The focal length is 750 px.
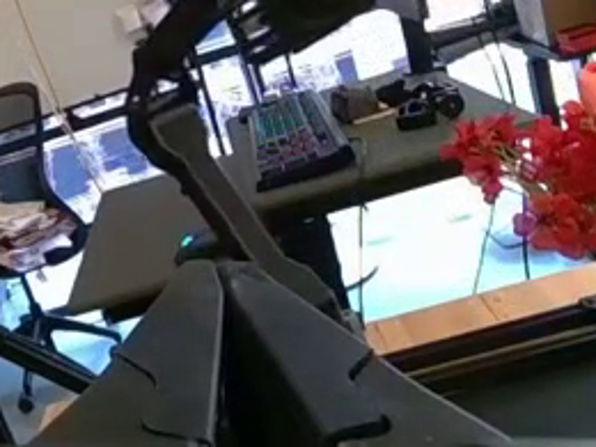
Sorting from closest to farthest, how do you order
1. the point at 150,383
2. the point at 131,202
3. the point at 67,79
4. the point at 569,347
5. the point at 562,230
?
the point at 150,383
the point at 562,230
the point at 569,347
the point at 131,202
the point at 67,79

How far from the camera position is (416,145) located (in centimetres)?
119.9

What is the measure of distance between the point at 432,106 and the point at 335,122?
6.28 inches

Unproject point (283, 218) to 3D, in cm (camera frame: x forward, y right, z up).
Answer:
(113.0, -2.6, 0.8)

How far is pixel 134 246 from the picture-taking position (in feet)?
4.369

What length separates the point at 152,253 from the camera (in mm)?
1282

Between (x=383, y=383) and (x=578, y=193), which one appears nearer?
(x=383, y=383)

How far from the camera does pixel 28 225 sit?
2569mm

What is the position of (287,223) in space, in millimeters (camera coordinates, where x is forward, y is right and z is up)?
(1134, -20, 1)

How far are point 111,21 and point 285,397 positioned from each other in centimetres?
325.8

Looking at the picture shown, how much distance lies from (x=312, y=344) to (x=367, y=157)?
1.131 meters

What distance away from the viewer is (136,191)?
165.9 cm

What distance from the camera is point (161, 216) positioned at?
1.441 metres

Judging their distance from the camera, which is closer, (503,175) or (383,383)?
(383,383)

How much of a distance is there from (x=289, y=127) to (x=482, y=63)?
1695 millimetres

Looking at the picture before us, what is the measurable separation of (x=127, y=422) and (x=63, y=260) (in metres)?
2.700

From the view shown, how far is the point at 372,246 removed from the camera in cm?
290.7

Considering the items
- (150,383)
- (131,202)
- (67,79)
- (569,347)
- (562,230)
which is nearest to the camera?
(150,383)

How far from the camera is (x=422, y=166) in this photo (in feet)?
3.795

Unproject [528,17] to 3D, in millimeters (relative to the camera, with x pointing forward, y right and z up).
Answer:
(2495, 718, 662)

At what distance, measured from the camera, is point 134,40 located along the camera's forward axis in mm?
3133

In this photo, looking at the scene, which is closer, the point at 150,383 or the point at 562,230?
the point at 150,383

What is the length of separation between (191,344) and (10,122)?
321.3 cm
